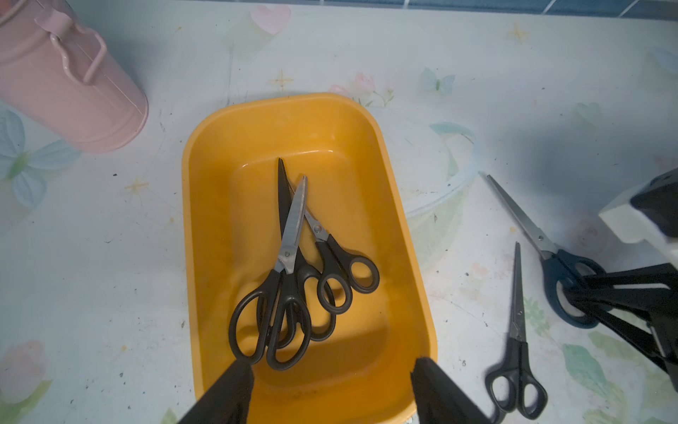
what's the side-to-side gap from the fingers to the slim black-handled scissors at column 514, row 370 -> right: 170 mm
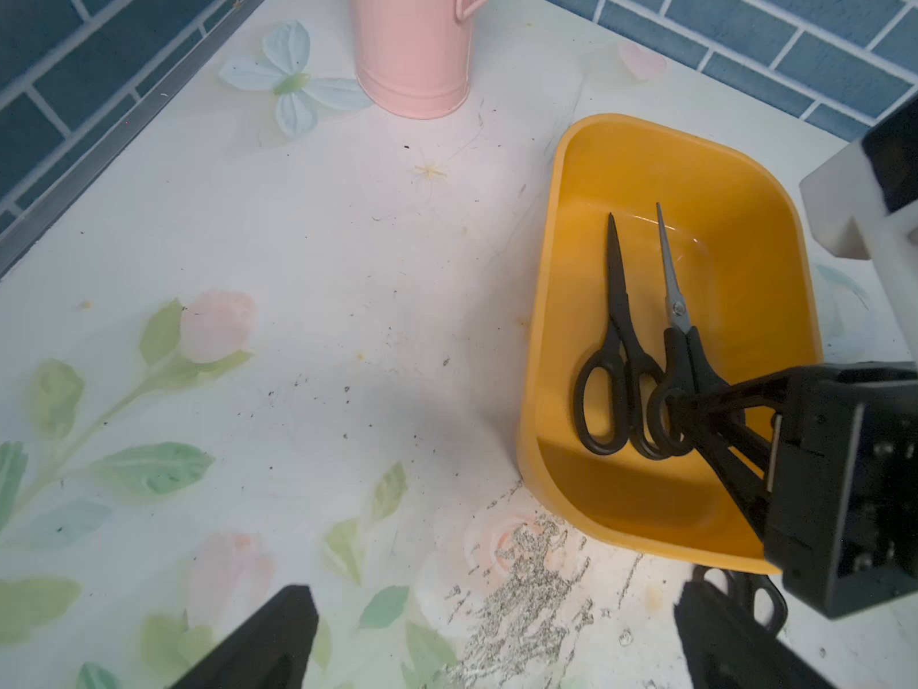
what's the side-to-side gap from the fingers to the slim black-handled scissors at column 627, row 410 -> right: 82 mm
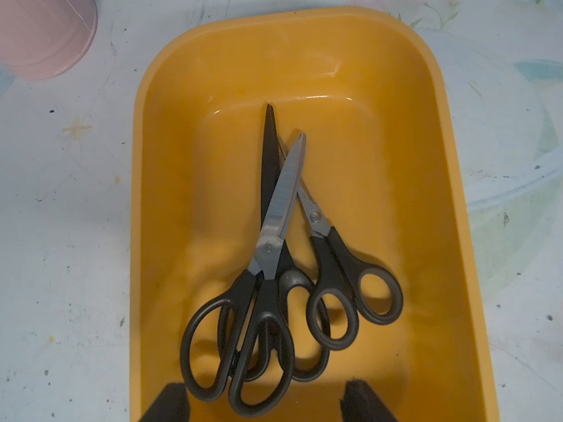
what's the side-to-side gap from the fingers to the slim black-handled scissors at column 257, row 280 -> left: 6 mm
